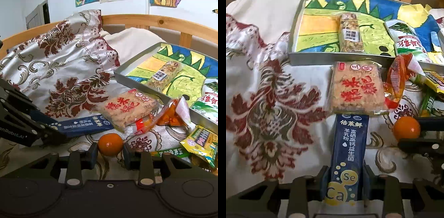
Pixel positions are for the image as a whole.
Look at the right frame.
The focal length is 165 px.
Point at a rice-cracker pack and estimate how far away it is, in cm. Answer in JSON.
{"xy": [356, 87], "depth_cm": 22.4}
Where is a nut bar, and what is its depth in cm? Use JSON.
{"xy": [349, 32], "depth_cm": 27.0}
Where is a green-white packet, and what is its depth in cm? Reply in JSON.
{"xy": [407, 42], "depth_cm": 29.8}
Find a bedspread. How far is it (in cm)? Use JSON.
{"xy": [244, 99], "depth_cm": 20.2}
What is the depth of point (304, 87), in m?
0.24
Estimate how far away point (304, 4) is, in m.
0.32
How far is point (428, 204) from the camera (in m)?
0.06
